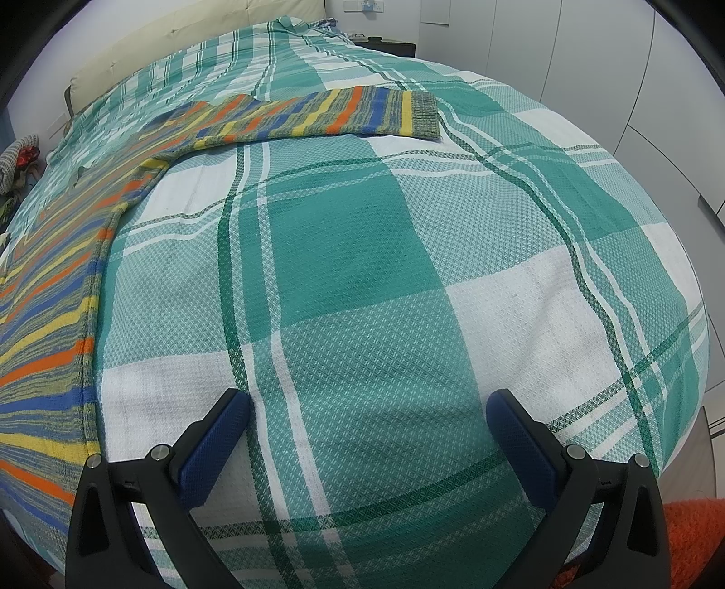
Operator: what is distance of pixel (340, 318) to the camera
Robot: ~10.3 centimetres
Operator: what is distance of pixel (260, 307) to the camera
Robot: ~10.6 centimetres
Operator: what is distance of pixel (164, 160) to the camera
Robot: ~17.7 centimetres
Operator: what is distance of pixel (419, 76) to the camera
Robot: ~26.0 centimetres
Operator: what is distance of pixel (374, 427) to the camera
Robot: ~8.5 centimetres
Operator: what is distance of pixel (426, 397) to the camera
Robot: ~8.9 centimetres
